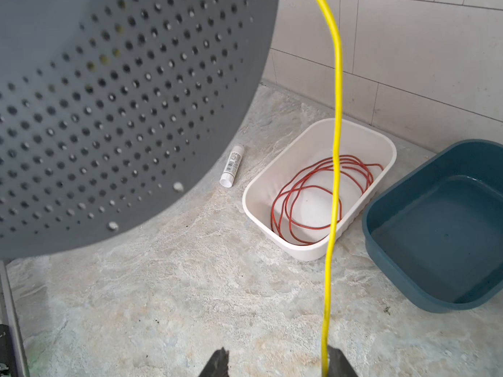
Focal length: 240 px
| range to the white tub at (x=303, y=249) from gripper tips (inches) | 9.4 |
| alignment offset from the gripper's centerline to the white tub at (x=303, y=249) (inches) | right by 1.5 and down by 3.5 |
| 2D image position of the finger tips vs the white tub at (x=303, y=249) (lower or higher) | lower |
